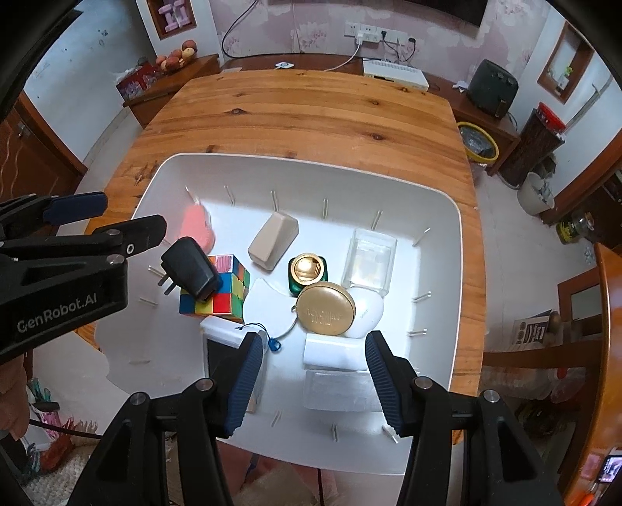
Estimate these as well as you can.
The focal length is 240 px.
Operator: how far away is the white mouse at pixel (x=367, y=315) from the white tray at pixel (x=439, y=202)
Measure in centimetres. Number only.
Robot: 12.8
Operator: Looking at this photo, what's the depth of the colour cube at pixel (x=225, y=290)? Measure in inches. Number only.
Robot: 7.5
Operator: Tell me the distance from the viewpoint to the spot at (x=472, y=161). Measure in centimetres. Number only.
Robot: 82.4
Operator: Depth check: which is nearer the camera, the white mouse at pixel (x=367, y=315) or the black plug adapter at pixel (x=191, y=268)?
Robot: black plug adapter
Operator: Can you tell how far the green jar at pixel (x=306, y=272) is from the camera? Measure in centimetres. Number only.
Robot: 21.1
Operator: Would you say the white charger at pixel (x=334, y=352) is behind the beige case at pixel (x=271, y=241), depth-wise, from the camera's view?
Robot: no
